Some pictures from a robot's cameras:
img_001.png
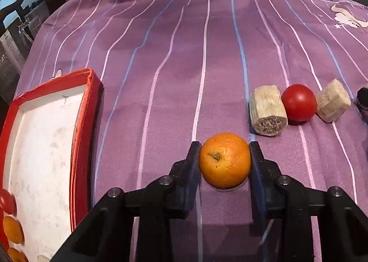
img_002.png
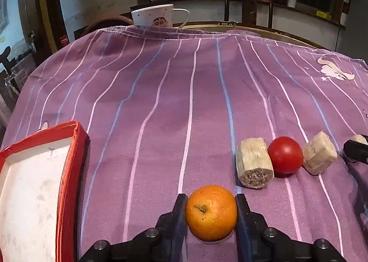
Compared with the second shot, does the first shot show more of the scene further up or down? Down
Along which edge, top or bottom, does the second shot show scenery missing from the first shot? Top
